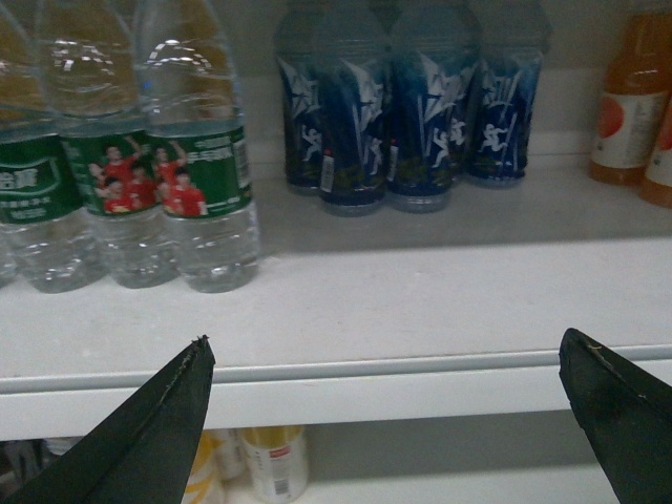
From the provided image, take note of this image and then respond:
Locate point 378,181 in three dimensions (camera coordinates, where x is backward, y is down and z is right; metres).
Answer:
(-0.423, -0.083, 0.033)

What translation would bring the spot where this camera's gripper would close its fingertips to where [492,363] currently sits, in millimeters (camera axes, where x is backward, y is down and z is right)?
(-155, 38, 80)

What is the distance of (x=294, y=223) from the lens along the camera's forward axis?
0.420m

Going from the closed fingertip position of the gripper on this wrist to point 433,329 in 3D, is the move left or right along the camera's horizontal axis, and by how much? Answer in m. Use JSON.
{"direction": "right", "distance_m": 0.048}

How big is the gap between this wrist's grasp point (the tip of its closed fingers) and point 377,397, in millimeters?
164

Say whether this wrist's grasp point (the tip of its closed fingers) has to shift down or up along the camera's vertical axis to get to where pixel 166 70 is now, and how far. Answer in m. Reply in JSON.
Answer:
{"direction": "up", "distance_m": 0.135}

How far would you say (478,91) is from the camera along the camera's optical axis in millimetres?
454

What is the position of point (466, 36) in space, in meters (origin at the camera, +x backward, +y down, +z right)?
(-0.385, -0.209, 0.111)

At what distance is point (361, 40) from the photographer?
0.357 meters

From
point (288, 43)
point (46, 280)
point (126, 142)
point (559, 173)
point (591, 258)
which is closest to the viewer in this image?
point (126, 142)

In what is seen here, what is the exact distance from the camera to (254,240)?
317mm

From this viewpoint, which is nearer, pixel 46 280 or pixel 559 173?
pixel 46 280

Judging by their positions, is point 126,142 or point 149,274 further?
point 149,274

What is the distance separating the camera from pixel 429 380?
0.252m

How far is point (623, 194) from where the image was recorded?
0.465 metres

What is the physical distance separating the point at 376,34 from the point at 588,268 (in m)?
0.264

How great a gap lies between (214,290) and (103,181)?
0.339 feet

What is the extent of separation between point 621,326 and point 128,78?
1.152ft

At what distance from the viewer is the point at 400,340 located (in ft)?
0.873

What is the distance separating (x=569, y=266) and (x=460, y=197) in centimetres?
15.5

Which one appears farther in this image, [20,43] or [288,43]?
[288,43]

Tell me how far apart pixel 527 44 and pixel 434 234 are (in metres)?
0.212

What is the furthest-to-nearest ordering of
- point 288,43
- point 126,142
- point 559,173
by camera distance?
point 559,173 > point 288,43 > point 126,142

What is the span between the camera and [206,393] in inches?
3.80

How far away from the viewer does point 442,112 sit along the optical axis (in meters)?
0.386

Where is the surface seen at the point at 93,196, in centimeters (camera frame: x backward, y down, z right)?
(-28.0, -4.5, -16.8)

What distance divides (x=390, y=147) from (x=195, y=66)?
0.221 m
